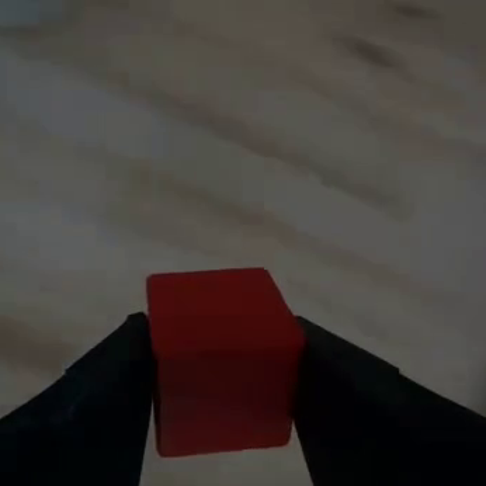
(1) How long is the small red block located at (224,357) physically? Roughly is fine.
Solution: ~0.04 meters
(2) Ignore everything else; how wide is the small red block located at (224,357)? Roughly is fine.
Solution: ~0.03 meters
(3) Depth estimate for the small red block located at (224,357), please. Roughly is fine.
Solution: ~0.09 meters
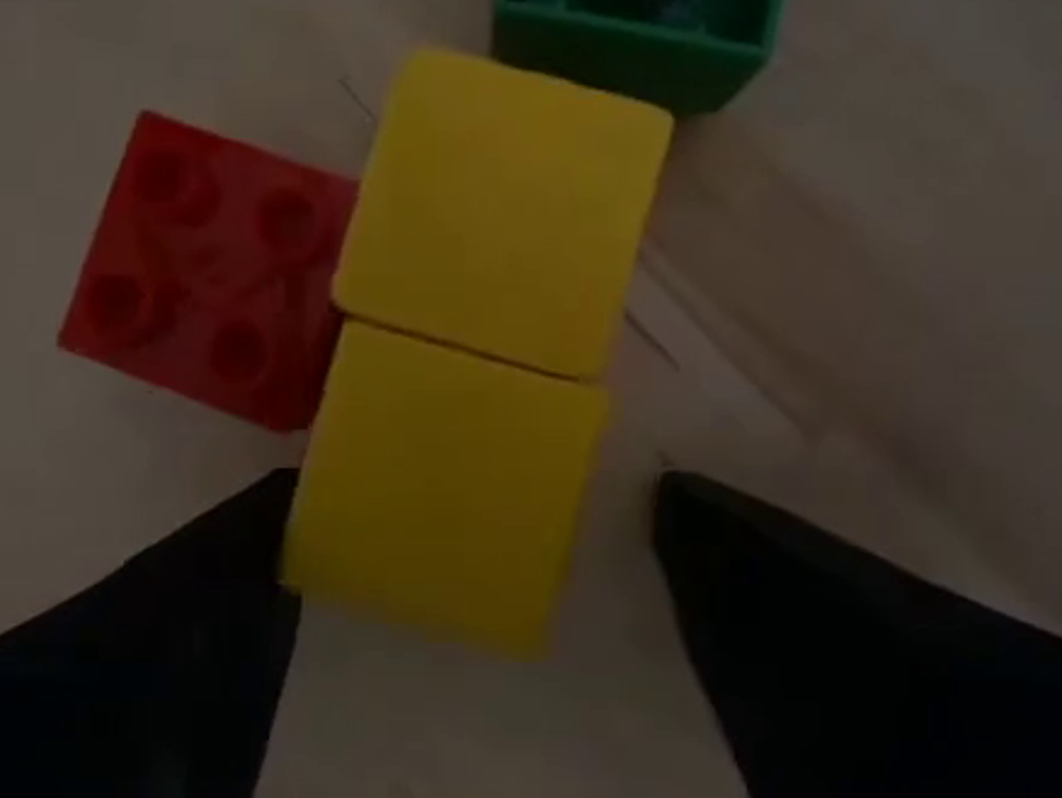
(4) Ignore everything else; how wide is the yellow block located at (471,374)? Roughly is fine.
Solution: ~0.03 meters
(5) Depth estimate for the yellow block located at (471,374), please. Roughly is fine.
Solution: ~0.08 meters
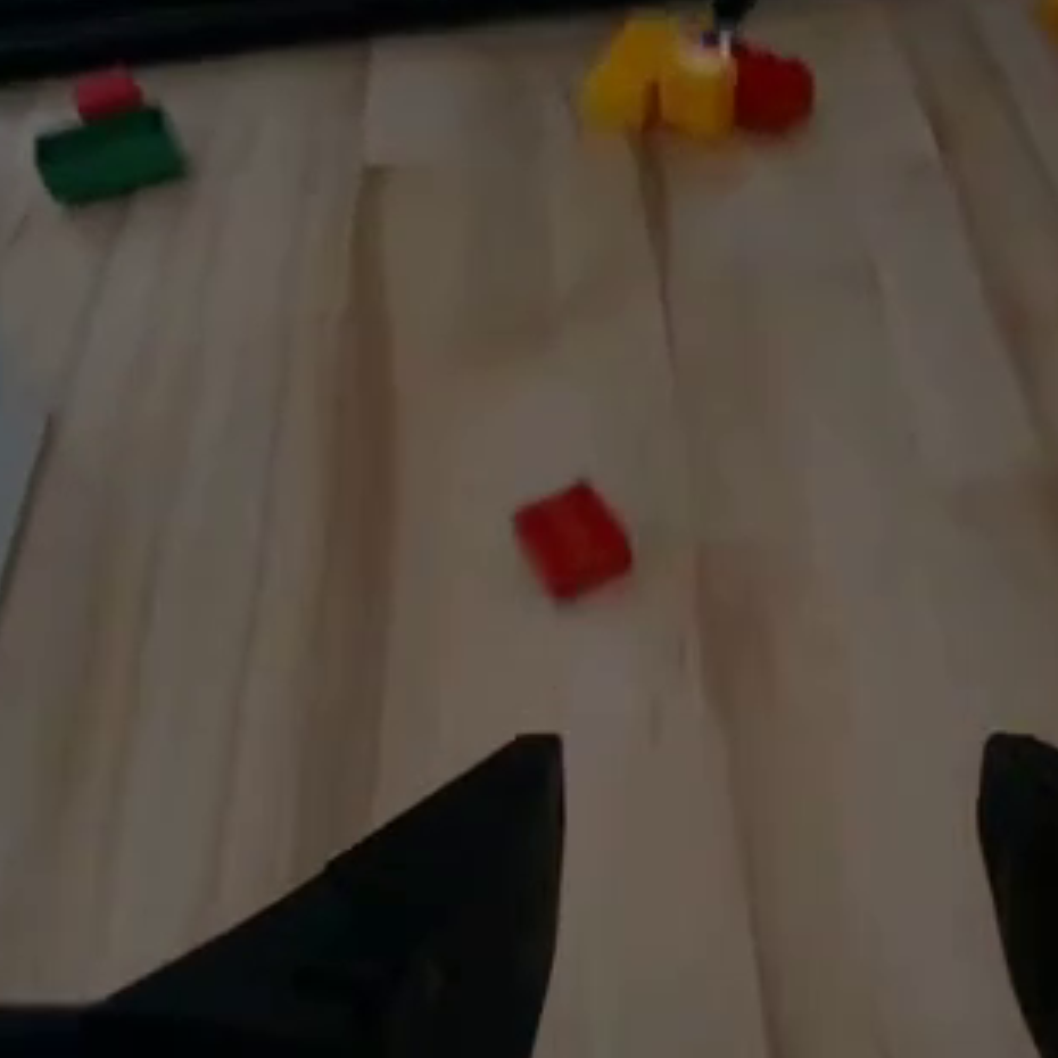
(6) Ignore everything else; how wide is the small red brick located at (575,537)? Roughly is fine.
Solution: ~0.03 meters
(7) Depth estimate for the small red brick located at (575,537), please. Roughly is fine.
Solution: ~0.38 meters
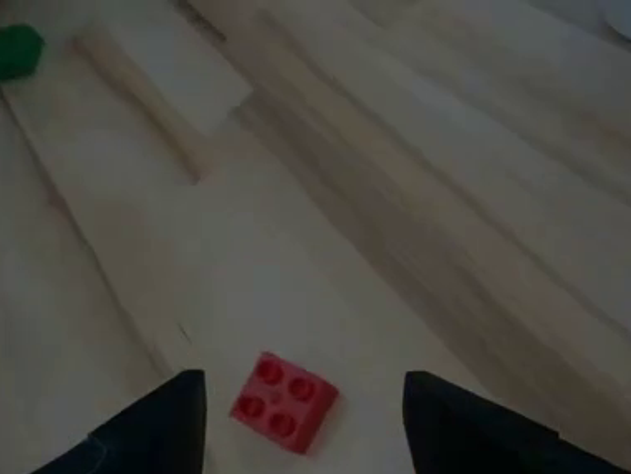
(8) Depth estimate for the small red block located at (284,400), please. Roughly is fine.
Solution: ~0.22 meters
